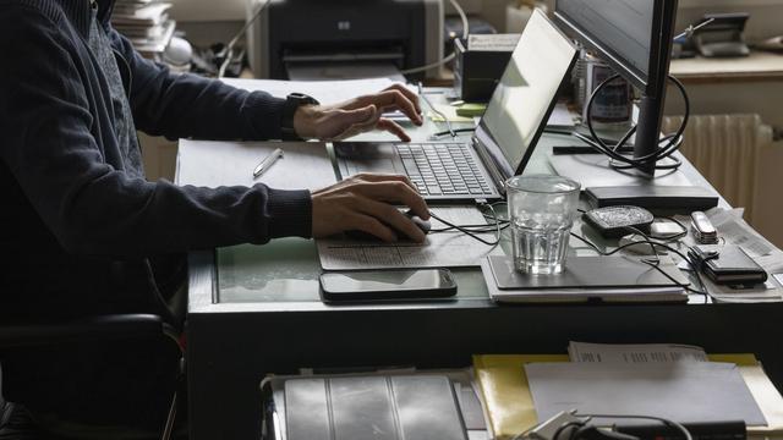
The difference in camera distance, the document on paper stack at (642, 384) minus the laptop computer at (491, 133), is -55 centimetres.
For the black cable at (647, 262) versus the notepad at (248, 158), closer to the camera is the black cable.
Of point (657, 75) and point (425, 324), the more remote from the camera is point (657, 75).
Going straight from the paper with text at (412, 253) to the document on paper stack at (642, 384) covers 33 centimetres.
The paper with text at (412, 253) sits 195 centimetres from the camera.
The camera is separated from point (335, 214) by 195 centimetres.
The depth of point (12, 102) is 187 centimetres.
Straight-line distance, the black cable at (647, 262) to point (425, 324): 27 centimetres.
